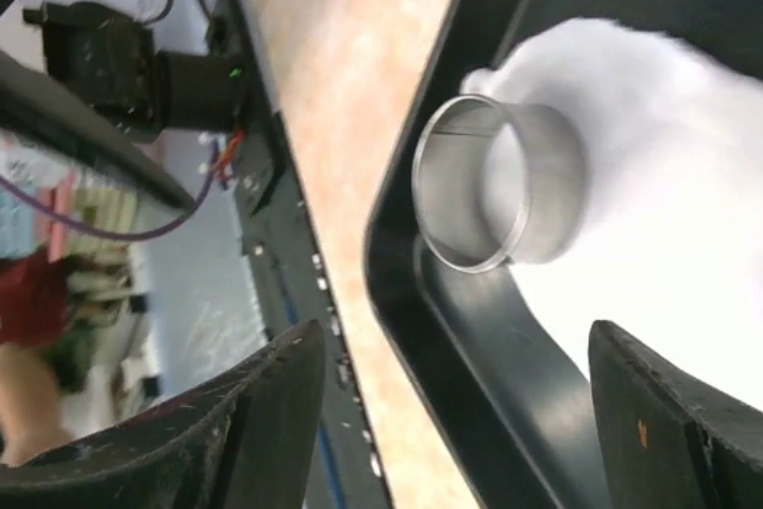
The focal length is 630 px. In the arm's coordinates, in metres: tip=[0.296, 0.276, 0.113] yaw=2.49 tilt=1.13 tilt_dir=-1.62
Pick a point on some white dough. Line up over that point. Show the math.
White dough: at (737, 253)
Going straight down, the gripper lands at: (667, 305)
Error right in the image ~ 0.025 m
Error up in the image ~ 0.018 m
Image right, in the arm's axes = (cos(yaw), sin(yaw)) = (cos(2.49), sin(2.49)) = (-0.795, 0.606)
Image up, in the arm's axes = (-sin(yaw), cos(yaw)) = (-0.606, -0.795)
Move = error right * image right + error up * image up = 0.025 * (-0.795, 0.606) + 0.018 * (-0.606, -0.795) = (-0.031, 0.001) m
New position = tip + move = (0.296, 0.276) + (-0.031, 0.001) = (0.265, 0.277) m
Length of the move = sqrt((-0.031)**2 + 0.001**2) = 0.031 m
Lined up before moving (within 0.02 m)? 0.031 >= 0.02, so no
